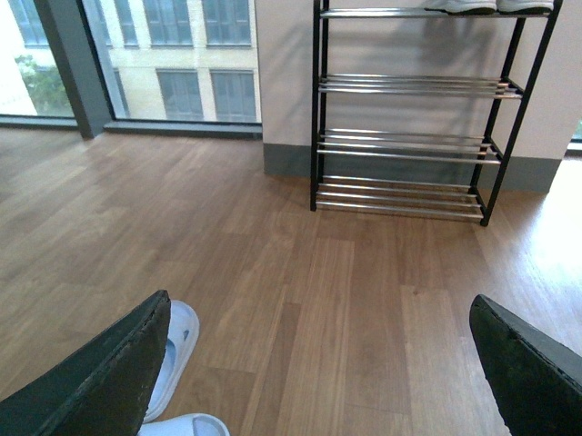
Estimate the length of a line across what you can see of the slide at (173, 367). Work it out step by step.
Physical size ≈ 21.0 cm
Opposite edges: (163, 411), (188, 305)
Size in pixels = sqrt((188 - 163)^2 + (411 - 305)^2) = 109 px
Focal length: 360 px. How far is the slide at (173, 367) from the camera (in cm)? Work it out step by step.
Depth = focal length * physical size / size in pixels = 360 * 21.0 / 109 = 69.4 cm
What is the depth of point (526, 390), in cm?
7.9
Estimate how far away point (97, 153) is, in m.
1.527
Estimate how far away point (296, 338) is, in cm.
71.0
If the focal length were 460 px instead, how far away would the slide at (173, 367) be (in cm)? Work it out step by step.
Depth = focal length * physical size / size in pixels = 460 * 21.0 / 109 = 88.6 cm
